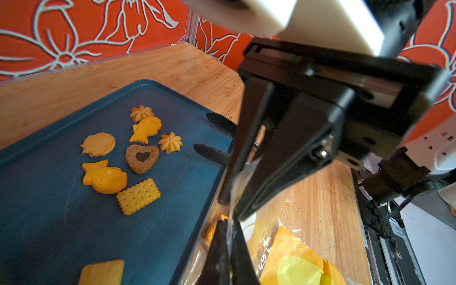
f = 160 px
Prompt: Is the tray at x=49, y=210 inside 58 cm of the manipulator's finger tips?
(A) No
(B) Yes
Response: B

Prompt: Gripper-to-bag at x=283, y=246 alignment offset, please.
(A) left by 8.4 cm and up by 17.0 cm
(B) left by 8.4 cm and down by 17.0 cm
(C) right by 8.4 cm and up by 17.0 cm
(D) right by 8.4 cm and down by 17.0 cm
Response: D

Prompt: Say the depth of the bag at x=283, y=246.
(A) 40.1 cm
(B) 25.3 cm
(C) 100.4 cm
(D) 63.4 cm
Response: B

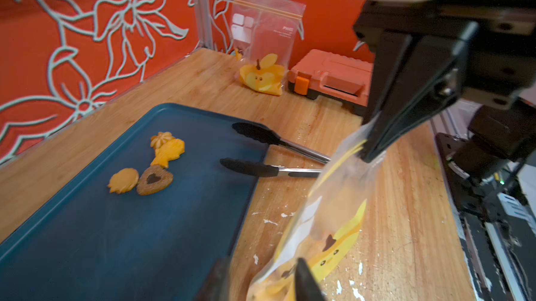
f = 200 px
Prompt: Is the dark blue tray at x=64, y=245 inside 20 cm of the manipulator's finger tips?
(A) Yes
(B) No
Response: B

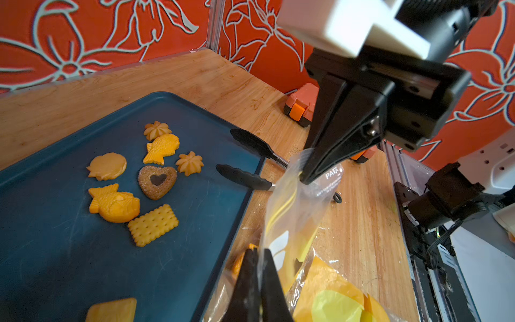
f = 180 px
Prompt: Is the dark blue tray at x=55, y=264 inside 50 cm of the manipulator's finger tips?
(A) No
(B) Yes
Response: B

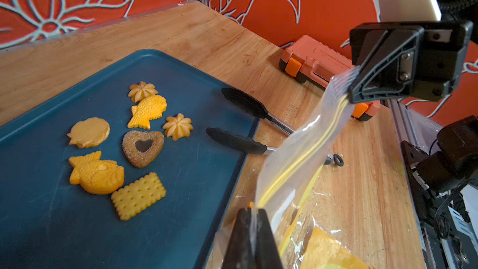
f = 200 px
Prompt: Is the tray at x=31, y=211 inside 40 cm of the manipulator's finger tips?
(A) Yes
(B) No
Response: A

